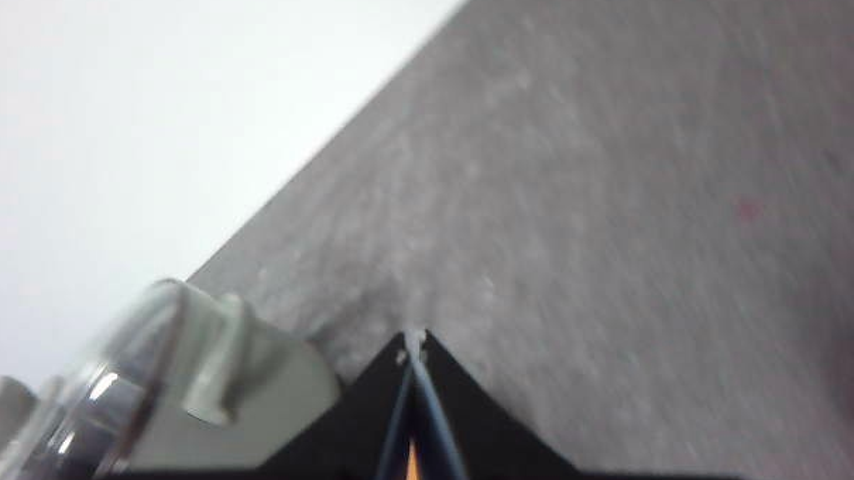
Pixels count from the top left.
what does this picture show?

a blurry, tilted close-up of a mottled grey surface with a white area at the upper left, a pale object with a shiny rim at the lower left, and dark gripper parts at the bottom.

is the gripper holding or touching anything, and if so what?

it doesn't look like it's clearly holding anything.

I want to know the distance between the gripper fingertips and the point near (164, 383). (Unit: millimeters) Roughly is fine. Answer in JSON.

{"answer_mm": 244}

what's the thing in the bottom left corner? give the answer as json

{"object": "pale greenish-grey object with a handle-like bump and a shiny clear rim"}

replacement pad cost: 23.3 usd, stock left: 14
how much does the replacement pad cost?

the replacement pad costs 23.3 usd.

